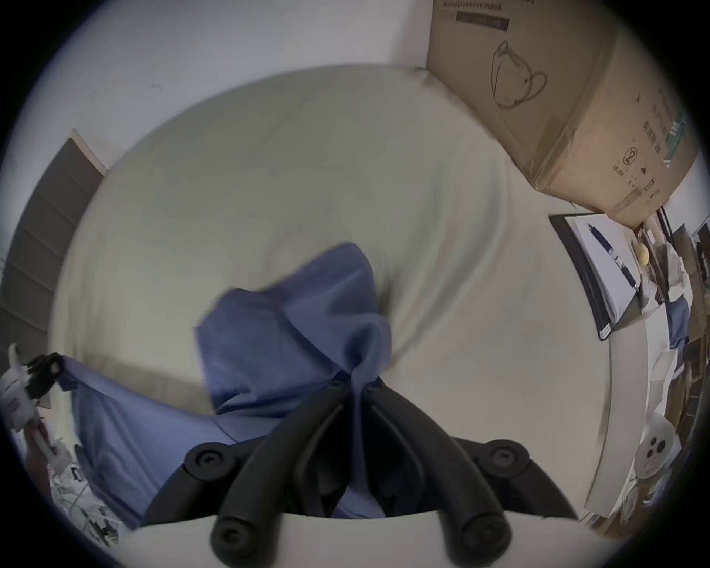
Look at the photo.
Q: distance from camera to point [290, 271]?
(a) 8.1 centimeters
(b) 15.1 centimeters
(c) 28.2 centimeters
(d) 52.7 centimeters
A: b
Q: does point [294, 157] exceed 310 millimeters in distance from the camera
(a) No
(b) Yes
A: a
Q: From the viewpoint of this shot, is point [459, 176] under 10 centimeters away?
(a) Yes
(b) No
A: b
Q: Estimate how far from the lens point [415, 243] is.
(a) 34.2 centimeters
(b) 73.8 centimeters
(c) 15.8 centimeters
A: c
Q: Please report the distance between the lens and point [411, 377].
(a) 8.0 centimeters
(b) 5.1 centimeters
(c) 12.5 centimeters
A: c
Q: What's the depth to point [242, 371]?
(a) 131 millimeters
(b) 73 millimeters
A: a
